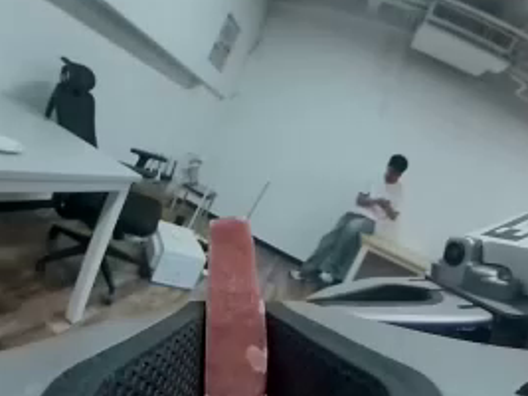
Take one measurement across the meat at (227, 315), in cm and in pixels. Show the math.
Actual size ~ 2.0 cm
Edge pixels: (205, 315), (263, 316)
Apparent size = sqrt((263 - 205)**2 + (316 - 315)**2) = 58 px
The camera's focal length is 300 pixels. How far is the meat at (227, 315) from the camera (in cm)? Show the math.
Depth = focal length * actual size / apparent size = 300 * 2.0 / 58 = 10.3 cm
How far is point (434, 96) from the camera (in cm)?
291.9
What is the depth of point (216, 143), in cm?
369.6
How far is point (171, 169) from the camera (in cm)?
303.4
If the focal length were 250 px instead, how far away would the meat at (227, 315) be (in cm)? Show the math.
Depth = focal length * actual size / apparent size = 250 * 2.0 / 58 = 8.6 cm
